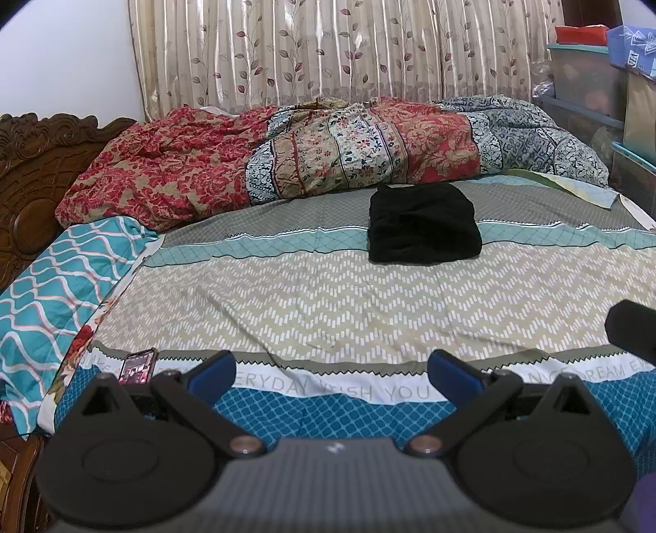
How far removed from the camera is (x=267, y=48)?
1.031 meters

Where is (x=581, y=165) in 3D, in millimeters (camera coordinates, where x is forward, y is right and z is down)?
(653, 743, -357)

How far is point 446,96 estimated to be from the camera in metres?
1.177

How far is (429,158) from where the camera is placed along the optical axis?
731 mm

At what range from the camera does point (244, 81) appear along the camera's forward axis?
1134 millimetres

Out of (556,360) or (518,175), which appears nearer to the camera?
(556,360)

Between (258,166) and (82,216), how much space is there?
0.589 metres

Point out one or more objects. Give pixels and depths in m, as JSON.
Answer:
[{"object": "black pants", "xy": [424, 229], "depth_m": 0.509}, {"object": "bed", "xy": [328, 311], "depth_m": 0.451}, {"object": "bunched floral quilt", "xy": [311, 160], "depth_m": 0.744}]

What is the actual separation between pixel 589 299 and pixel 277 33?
1.434m

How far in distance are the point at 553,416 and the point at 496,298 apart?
400mm

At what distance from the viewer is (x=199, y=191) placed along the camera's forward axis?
76.2 centimetres

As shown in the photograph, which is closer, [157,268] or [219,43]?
[157,268]

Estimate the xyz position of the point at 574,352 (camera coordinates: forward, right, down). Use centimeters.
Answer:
(30.2, 31.1, 9.1)

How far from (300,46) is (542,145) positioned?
1.038m

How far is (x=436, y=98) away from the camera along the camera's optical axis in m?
1.185

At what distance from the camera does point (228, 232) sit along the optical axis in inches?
27.63

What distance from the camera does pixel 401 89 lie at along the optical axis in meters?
1.174

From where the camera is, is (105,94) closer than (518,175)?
No
